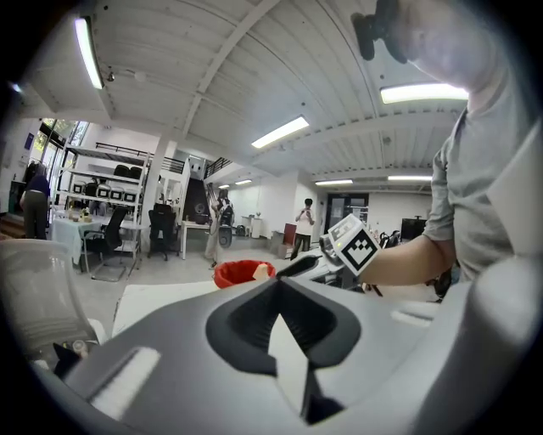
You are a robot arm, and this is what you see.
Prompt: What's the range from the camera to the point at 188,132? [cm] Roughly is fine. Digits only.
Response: 243

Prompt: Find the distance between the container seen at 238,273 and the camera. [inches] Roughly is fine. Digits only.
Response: 17

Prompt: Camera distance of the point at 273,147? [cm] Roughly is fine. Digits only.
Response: 301

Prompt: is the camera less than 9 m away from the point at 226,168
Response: yes

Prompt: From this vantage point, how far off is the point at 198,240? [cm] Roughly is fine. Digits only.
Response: 321

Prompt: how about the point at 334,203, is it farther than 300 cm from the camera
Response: yes

